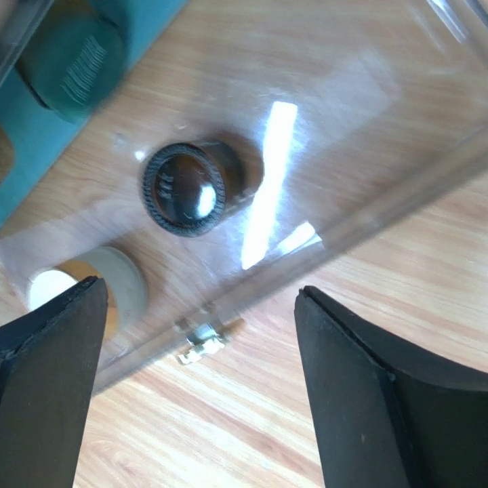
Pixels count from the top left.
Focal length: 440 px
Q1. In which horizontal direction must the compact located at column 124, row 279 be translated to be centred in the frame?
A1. right

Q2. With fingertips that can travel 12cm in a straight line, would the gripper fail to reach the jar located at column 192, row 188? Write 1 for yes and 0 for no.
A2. 0

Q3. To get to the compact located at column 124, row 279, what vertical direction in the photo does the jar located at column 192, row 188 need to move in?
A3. down

